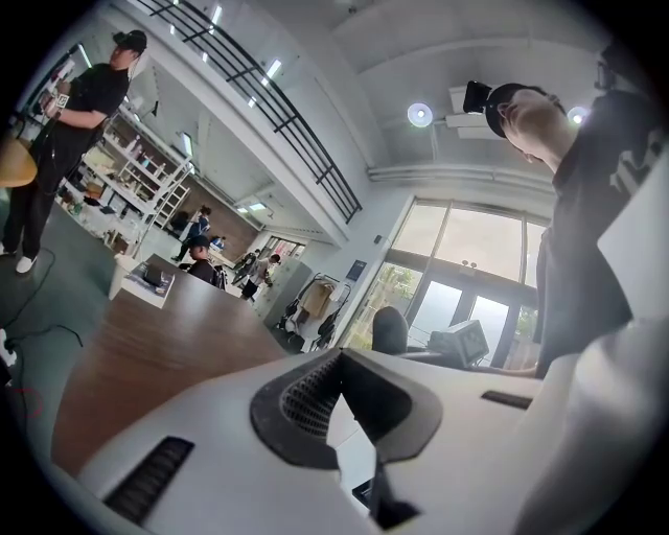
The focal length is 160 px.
How far is the spot at pixel (336, 159) from me, looking through this camera, in m? 3.23
How far is the spot at pixel (470, 177) from me, looking through this camera, in m? 2.41
How far is the spot at pixel (411, 211) from me, looking through this camera, in m? 3.55
How far is the spot at pixel (305, 265) from me, looking through this camera, in m? 3.60
